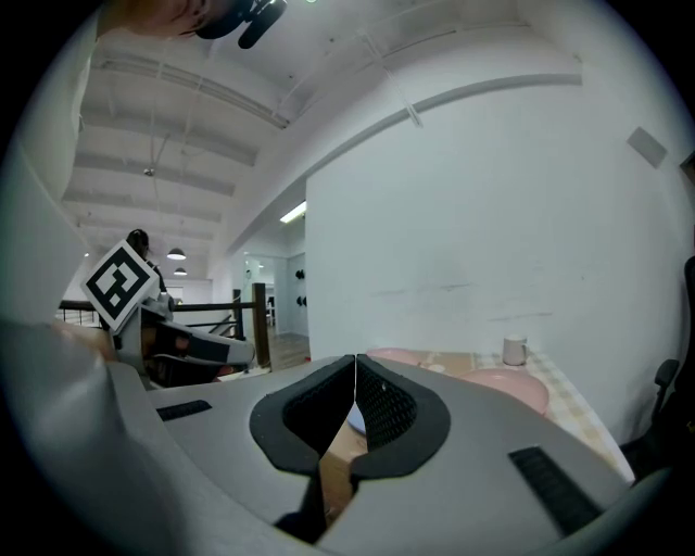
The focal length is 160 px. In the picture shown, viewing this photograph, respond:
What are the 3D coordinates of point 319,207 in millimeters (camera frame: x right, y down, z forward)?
(-263, -525, 1201)

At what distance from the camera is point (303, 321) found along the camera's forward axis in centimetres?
433.9

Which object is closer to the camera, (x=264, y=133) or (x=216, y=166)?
(x=264, y=133)

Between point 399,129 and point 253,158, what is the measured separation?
3.051m

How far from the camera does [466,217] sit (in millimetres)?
611

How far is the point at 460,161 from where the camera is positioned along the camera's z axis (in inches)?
24.04

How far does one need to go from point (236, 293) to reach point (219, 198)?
8.785 feet

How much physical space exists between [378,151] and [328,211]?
1.739 ft

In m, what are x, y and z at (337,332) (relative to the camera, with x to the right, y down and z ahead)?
(-0.107, 0.367, 1.017)

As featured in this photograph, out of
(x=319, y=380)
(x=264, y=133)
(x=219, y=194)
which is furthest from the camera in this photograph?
(x=219, y=194)

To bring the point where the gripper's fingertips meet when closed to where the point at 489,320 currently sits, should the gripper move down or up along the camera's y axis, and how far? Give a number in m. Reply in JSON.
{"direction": "down", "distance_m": 0.128}

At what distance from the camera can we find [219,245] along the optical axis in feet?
12.343

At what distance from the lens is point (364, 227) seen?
3.070 ft

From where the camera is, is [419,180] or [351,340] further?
[351,340]

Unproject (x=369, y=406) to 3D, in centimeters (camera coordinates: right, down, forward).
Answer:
(1.0, 8.0, 8.4)

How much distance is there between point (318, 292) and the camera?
45.27 inches

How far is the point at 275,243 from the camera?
182.97 inches

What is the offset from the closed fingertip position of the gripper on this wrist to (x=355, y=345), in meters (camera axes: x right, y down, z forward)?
(0.017, 0.360, 0.816)

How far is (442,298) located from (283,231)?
5013mm

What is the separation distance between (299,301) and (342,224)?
3891 mm

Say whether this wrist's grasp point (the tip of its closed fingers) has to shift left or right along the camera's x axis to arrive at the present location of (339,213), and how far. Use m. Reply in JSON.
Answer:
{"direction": "left", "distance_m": 0.091}

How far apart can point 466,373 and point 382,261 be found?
2.035ft

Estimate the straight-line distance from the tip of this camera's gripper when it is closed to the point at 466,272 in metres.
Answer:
0.695

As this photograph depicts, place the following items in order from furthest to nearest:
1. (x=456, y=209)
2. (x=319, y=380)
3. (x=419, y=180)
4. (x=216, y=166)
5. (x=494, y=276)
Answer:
(x=216, y=166) > (x=419, y=180) > (x=456, y=209) > (x=494, y=276) > (x=319, y=380)

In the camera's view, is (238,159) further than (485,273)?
Yes

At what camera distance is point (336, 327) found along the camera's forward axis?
102.8cm

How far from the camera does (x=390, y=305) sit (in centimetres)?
81.3
